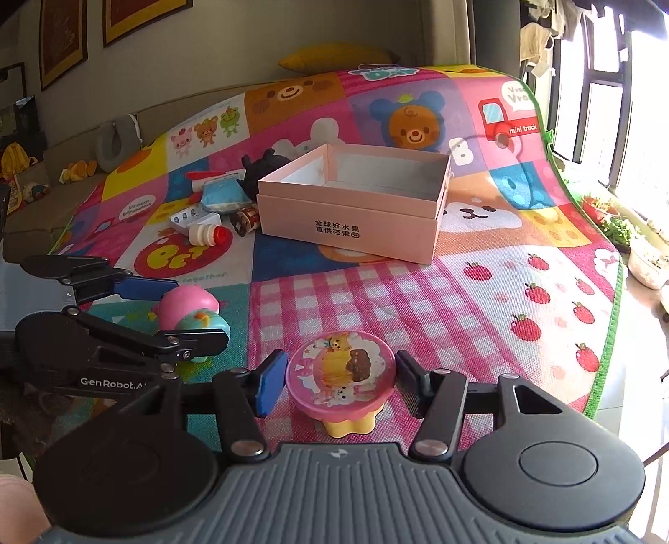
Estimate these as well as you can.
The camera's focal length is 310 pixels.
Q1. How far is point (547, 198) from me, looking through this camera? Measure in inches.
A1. 17.2 in

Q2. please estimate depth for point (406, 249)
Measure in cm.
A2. 30.4 cm

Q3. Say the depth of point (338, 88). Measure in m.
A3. 0.488 m

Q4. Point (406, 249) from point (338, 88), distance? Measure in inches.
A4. 14.7 in

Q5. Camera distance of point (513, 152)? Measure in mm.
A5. 456 mm

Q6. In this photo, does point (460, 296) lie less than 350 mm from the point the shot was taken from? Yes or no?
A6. yes

